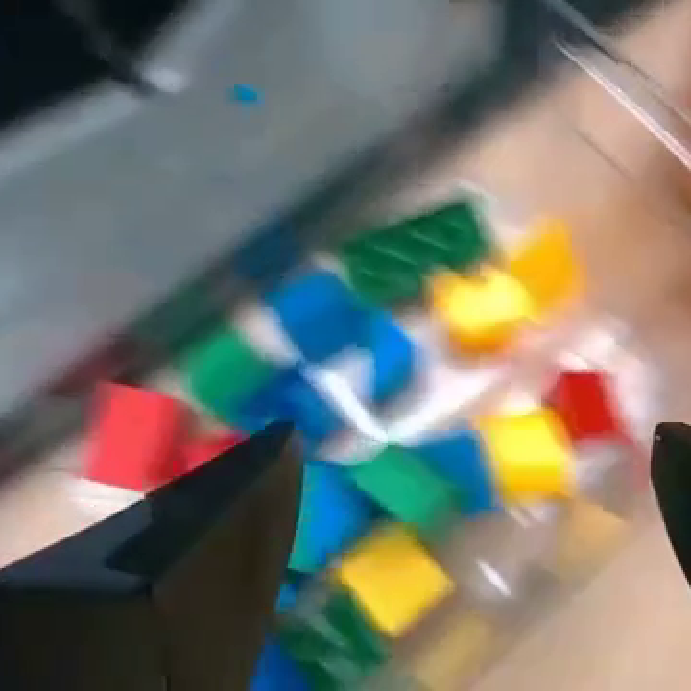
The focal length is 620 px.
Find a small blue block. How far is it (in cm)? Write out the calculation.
Pixel: (450, 452)
Edges: (443, 435), (470, 515)
Size in pixels = √((470 − 443)² + (515 − 435)²) = 84 px
Actual size ≈ 3.1 cm
Distance = focal length × actual size ÷ size in pixels = 620 × 3.1 ÷ 84 = 22.9 cm
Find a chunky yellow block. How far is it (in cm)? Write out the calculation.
Pixel: (526, 444)
Edges: (522, 413), (534, 500)
Size in pixels = √((534 − 522)² + (500 − 413)²) = 88 px
Actual size ≈ 3.3 cm
Distance = focal length × actual size ÷ size in pixels = 620 × 3.3 ÷ 88 = 23.2 cm
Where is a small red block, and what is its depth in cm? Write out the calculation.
Pixel: (139, 430)
Edges: (126, 489), (145, 391)
Size in pixels = √((145 − 126)² + (489 − 391)²) = 100 px
Actual size ≈ 3.7 cm
Distance = focal length × actual size ÷ size in pixels = 620 × 3.7 ÷ 100 = 22.9 cm
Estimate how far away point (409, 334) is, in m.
0.260
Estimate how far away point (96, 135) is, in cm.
30.1
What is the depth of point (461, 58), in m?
0.298
